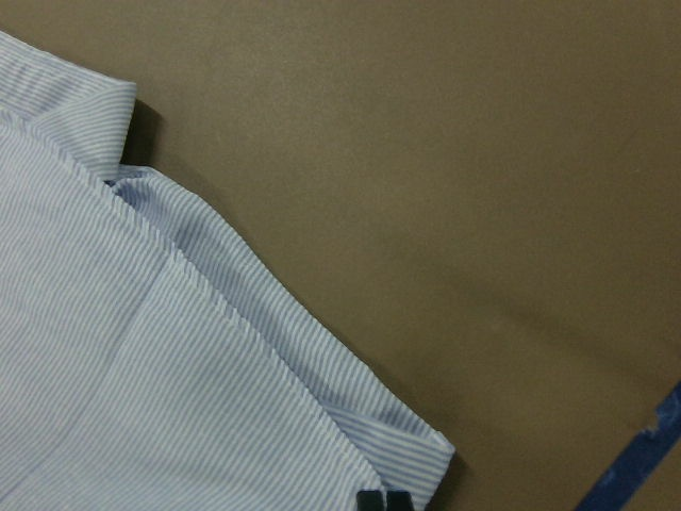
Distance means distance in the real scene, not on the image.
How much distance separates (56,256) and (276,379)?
4.68 inches

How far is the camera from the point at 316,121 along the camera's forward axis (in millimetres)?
218

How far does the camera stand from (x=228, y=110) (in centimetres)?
23.1

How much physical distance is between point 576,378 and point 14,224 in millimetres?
251

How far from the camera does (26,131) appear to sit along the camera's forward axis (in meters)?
0.243

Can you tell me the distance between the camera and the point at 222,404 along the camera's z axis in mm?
185

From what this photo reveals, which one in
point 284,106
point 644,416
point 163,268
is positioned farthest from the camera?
point 284,106

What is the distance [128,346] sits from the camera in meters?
0.201

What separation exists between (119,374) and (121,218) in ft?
0.214

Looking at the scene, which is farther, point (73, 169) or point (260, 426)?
point (73, 169)

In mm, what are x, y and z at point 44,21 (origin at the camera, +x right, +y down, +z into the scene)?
(-167, -130, 274)

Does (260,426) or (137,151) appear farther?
(137,151)

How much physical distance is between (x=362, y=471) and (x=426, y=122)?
5.38 inches

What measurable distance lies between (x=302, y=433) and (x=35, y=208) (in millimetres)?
162

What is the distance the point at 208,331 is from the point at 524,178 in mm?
136

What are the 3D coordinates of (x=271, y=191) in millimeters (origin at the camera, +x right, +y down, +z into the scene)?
(-31, -28, 216)

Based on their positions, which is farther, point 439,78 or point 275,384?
point 439,78

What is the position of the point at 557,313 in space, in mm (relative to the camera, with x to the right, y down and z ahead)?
(77, 21, 177)

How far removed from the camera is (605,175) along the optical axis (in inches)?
7.17

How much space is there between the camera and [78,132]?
23.0 cm

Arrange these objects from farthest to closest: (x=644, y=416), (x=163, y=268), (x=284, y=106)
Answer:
(x=284, y=106)
(x=163, y=268)
(x=644, y=416)

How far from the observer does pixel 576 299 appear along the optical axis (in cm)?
17.6

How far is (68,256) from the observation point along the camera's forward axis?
21.8 centimetres
